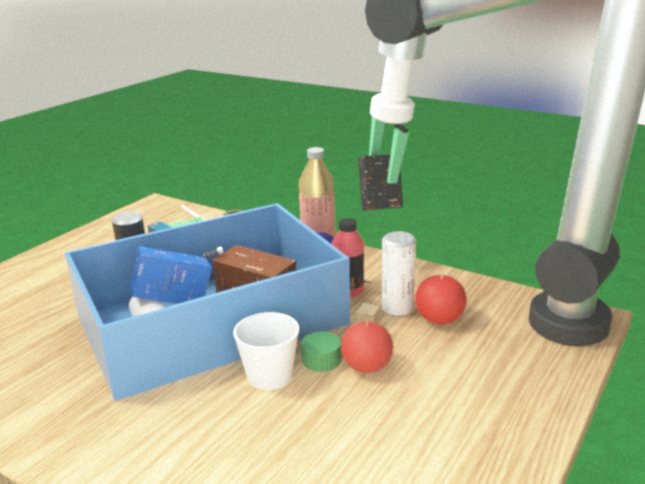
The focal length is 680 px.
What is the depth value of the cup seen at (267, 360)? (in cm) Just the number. 92.6
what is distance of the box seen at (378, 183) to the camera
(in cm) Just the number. 119.9
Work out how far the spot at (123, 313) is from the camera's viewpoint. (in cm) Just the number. 115.1
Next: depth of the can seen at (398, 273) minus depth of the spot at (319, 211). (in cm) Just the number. -21.2
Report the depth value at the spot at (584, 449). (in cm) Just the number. 203.6
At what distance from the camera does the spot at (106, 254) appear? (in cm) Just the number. 113.0
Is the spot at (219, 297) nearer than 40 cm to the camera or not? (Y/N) N
